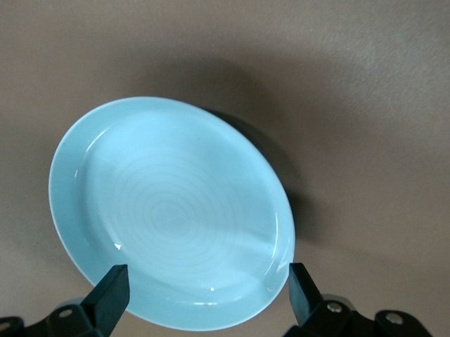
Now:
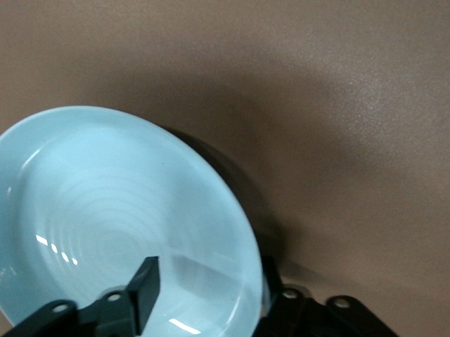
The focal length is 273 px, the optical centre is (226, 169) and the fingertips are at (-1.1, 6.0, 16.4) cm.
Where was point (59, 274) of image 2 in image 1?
[121, 241]
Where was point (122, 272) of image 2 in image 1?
[173, 235]
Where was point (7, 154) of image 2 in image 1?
[72, 145]
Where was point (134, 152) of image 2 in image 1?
[175, 131]
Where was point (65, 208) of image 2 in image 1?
[122, 185]
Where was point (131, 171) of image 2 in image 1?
[173, 148]
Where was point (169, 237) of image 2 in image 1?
[212, 202]
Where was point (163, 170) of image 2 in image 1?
[200, 144]
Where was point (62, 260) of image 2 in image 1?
[123, 229]
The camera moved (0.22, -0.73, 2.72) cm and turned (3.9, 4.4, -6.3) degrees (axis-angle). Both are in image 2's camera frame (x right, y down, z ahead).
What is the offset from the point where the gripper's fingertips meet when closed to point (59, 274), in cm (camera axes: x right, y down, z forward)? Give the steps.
In image 1: (121, 241)
Lens distortion: small, but the point shifts too little to triangulate reliably
Depth ≈ 18.1 cm
Right of the camera ≈ -11.2 cm
Down from the camera ≈ 7.1 cm
From the fingertips = (right, down, depth) - fingertips = (-11.2, 7.1, 18.1) - (-1.1, 6.0, 16.4) = (-10.1, 1.1, 1.7) cm
Between the fingers? no
